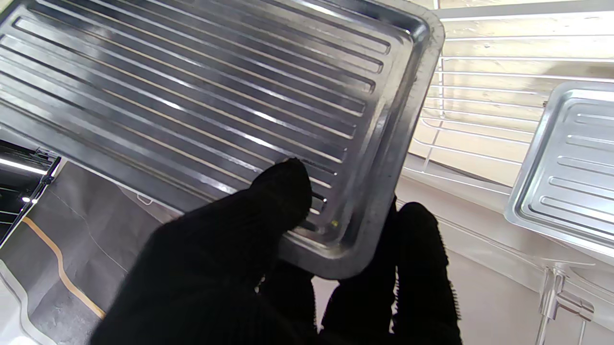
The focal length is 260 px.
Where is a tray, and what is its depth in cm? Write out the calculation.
Position in the image: (561, 200)
Edges: (559, 85), (559, 239)
Span in the image = 239 - 85 = 154 px
Actual span ≈ 16.0 cm
Distance from the camera = focal length * actual span / span in the image = 260 * 16.0 / 154 = 27.0 cm
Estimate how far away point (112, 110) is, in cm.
13.0
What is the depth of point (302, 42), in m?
0.142
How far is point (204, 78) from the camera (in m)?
0.134
